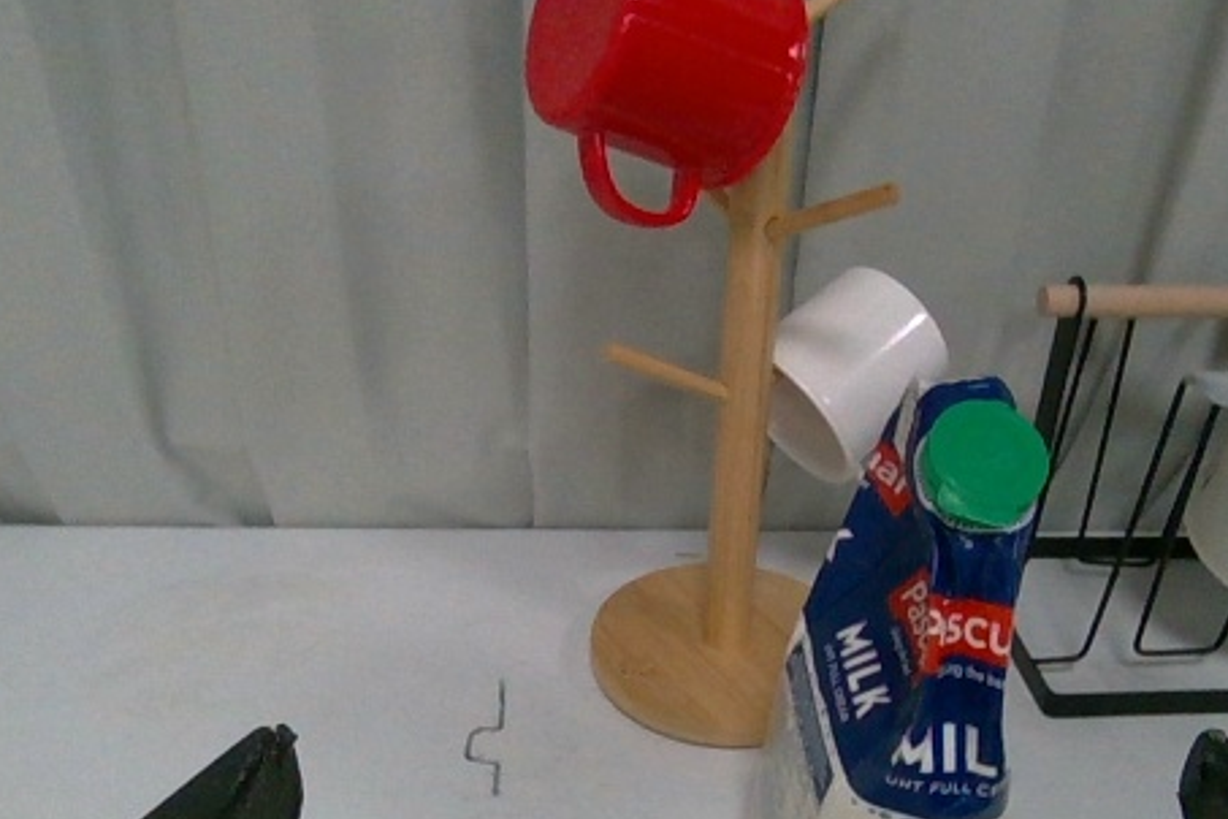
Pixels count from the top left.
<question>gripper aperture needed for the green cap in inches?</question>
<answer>1.1 inches</answer>
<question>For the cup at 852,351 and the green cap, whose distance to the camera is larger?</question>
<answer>The cup</answer>
